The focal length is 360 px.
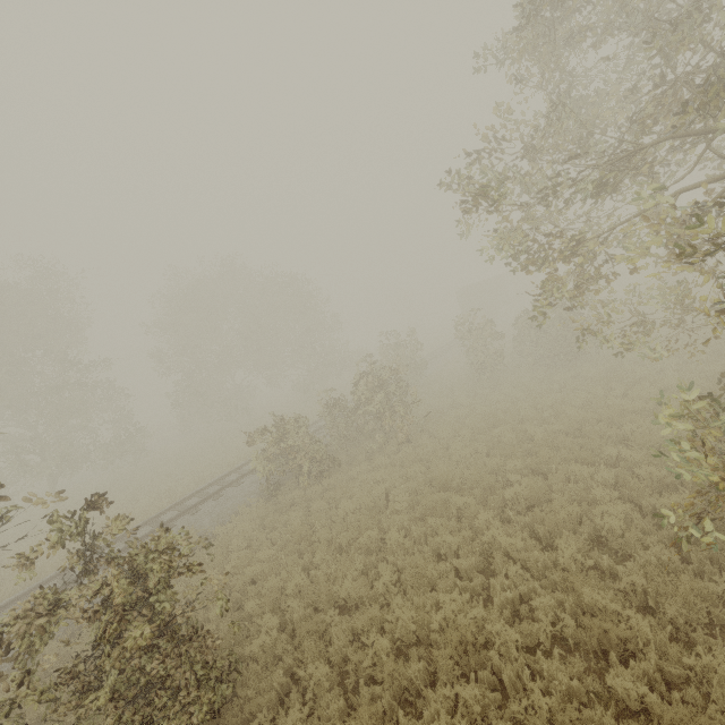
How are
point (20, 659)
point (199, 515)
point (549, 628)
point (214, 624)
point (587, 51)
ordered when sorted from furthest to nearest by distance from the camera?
point (199, 515) > point (587, 51) > point (214, 624) > point (549, 628) > point (20, 659)

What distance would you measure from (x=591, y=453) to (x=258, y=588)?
30.5 ft

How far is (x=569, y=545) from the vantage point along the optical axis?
7.32 m

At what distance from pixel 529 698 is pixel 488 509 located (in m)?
4.40

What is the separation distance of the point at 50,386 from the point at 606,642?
88.1 ft

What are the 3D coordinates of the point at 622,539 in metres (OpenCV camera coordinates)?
(4.95, 3.37, 6.90)

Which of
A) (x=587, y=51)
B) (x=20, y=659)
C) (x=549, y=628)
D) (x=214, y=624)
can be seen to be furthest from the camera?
(x=587, y=51)

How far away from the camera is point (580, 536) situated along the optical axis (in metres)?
7.42

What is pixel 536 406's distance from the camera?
14672 mm

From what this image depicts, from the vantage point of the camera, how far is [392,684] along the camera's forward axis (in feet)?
19.1

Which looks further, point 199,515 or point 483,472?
point 199,515

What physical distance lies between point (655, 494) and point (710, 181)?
6.23 metres

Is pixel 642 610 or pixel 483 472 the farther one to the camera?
pixel 483 472

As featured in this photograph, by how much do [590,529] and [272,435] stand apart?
1075 centimetres

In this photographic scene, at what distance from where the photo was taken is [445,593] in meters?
7.30

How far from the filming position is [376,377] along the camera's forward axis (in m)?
17.0

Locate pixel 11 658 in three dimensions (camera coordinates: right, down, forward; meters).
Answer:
(-4.76, 4.02, 4.92)

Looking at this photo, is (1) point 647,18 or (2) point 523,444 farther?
(2) point 523,444

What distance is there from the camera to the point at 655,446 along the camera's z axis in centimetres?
977

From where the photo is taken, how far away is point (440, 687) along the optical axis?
5.34 meters

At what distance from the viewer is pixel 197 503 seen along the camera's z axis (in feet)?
49.9

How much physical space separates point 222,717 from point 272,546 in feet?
18.3

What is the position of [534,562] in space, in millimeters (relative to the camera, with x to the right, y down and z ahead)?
(3456, 4027, 7301)
